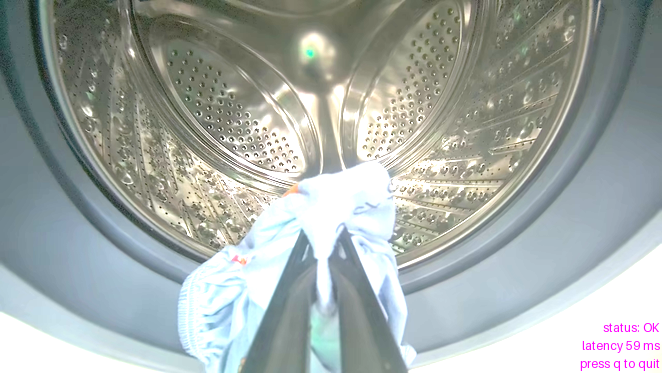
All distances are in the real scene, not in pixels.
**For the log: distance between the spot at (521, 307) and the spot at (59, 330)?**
9.7 inches

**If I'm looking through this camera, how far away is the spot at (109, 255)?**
6.0 inches

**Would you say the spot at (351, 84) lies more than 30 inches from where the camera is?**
No

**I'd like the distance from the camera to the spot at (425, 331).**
7.6 inches

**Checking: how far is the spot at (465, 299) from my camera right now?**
7.4 inches

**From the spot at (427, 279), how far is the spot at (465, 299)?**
1.4 inches

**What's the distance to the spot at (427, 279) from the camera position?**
8.6 inches

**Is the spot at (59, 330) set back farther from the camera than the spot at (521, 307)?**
No

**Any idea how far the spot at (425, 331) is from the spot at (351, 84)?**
11.9 inches

